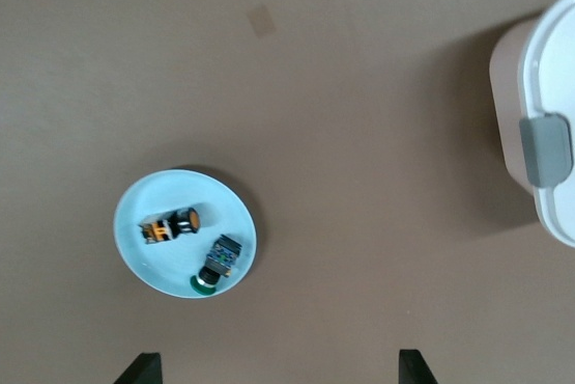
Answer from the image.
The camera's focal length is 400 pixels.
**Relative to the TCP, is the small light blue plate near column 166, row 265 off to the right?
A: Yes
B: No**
B: No

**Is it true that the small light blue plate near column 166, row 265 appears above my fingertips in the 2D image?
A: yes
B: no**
A: yes

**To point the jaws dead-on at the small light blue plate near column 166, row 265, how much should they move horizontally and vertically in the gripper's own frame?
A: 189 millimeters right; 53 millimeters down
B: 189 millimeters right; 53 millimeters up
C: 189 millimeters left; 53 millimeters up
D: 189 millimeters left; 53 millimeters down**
D: 189 millimeters left; 53 millimeters down

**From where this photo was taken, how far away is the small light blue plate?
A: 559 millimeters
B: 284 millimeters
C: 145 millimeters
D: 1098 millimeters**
A: 559 millimeters

